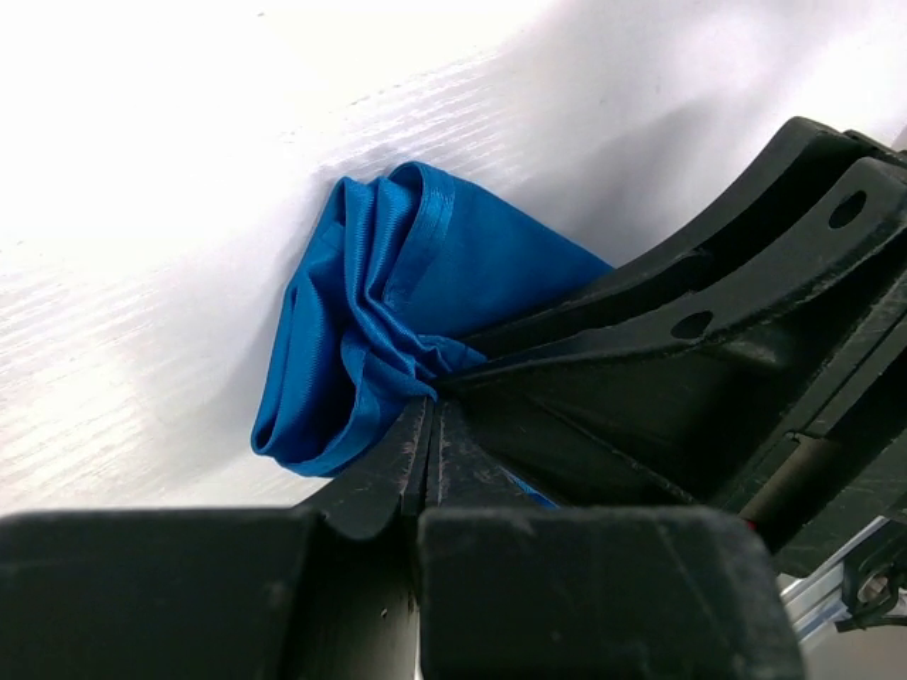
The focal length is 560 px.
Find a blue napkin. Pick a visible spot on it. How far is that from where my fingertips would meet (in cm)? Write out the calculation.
Where the fingertips would meet: pixel (435, 408), depth ~ 14.9 cm
Blue napkin: pixel (417, 261), depth ~ 14.8 cm
Forward = object depth - fingertip depth = 14.8 - 14.9 = -0.1 cm
Right of the fingertips ~ -0.5 cm
Down from the fingertips ~ -3.9 cm
Total distance = sqrt(forward**2 + right**2 + down**2) = sqrt((-0.1)**2 + (-0.5)**2 + (-3.9)**2) = 3.9 cm
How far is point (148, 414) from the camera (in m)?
0.147
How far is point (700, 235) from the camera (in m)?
0.141
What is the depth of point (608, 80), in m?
0.166
